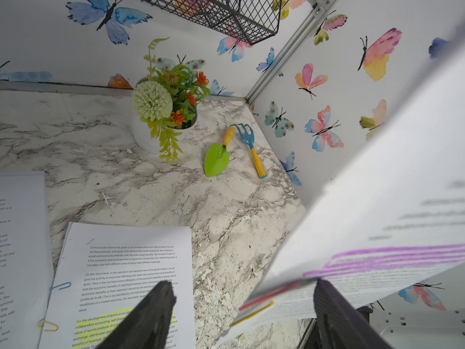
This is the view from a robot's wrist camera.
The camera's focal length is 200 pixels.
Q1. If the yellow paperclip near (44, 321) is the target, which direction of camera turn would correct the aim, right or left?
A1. Left

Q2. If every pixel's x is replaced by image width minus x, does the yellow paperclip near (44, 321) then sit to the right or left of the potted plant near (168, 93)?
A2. Right

